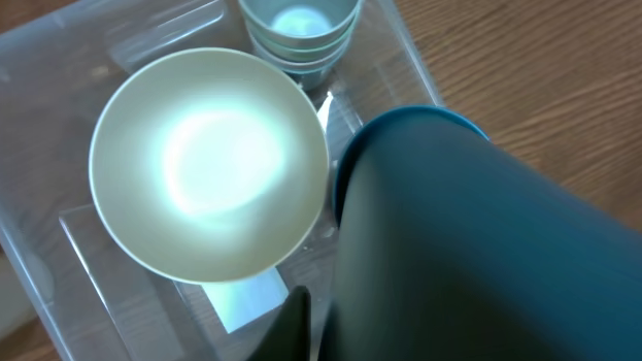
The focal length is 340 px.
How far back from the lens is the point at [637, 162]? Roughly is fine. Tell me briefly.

Approximately 360 millimetres.

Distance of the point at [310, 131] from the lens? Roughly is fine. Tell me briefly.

Estimated at 263 millimetres.

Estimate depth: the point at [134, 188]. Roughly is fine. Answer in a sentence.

The depth is 260 millimetres.

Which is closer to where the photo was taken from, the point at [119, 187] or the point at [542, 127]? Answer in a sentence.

The point at [119, 187] is nearer.

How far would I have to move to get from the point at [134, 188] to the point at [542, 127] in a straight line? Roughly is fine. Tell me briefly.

About 401 millimetres, straight-line.

